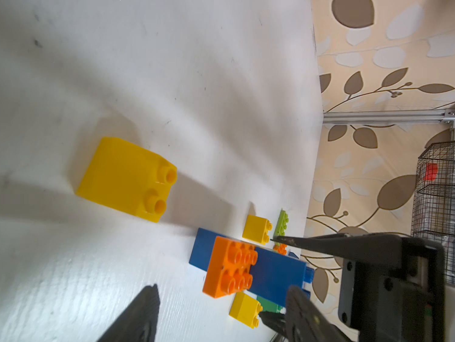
Would you disagree or agree with calling it a mistake to say the yellow brick @ (x=129, y=178) is left of the gripper from the camera's view?
=> disagree
Along the camera's left-right direction, which way would the orange brick @ (x=234, y=255) have to move to get farther from the yellow brick @ (x=129, y=178): right or left?
=> right
Suppose a depth sensor's output is colored so far things are bright and near things are dark. Which of the blue brick @ (x=276, y=271) or the yellow brick @ (x=129, y=178) shows up brighter?
=> the blue brick
